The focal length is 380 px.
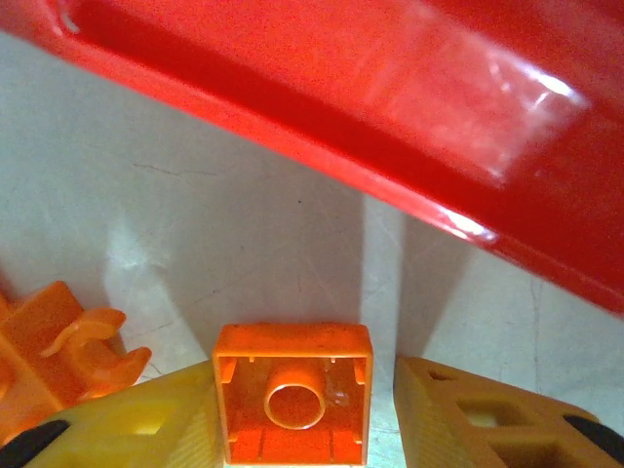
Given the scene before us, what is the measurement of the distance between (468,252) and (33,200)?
0.092 meters

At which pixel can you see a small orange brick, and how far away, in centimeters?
(292, 405), 8.7 centimeters

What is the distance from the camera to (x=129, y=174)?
0.251 feet

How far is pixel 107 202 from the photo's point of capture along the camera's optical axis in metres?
0.079

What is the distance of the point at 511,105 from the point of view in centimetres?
6.8

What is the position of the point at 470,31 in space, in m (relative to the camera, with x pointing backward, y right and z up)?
(-0.064, 0.027, 0.034)

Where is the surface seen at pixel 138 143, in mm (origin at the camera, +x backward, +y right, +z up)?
(-74, -33, 18)

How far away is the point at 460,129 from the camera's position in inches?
2.78

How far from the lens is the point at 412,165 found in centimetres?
7.3

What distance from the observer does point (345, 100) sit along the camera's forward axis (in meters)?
0.070

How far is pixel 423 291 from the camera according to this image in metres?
0.084

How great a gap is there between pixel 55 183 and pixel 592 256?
0.112 metres

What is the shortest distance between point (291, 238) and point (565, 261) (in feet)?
0.188

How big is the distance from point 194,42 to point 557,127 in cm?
6.7

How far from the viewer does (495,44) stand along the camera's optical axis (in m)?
0.065
